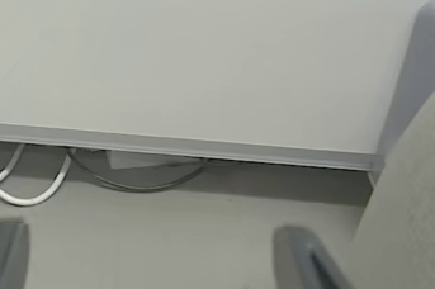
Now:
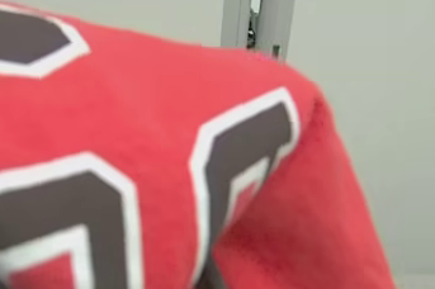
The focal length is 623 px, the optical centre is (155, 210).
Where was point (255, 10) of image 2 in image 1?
out of view
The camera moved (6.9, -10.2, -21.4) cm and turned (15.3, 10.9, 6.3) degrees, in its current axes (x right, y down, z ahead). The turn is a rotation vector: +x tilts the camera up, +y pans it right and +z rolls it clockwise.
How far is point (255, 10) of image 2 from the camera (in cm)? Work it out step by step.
Same point in image 1: out of view, so can't triangulate
Depth by eye ≈ 70.1 cm
